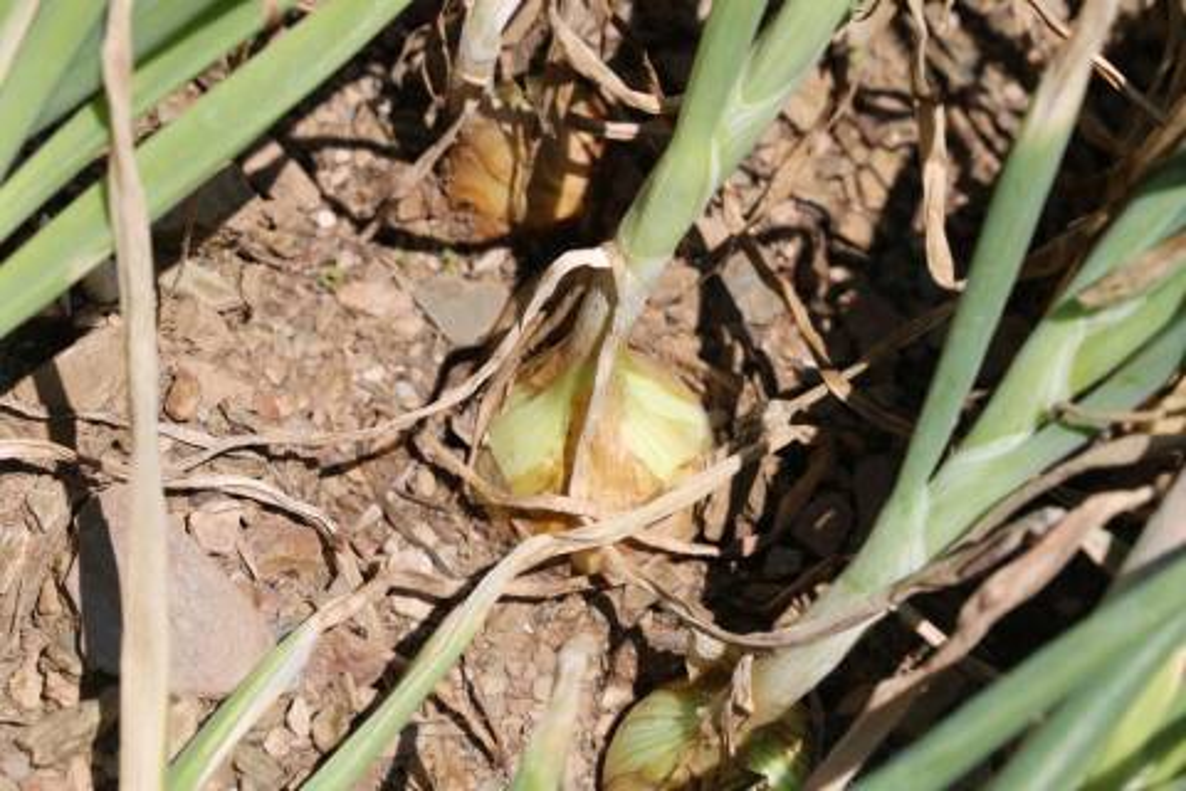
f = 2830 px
In camera coordinates, the onion bulb at [618, 443] has a depth of 835 millimeters.
The distance between the lens and the small rock in soil at [191, 604] is 806 millimeters.
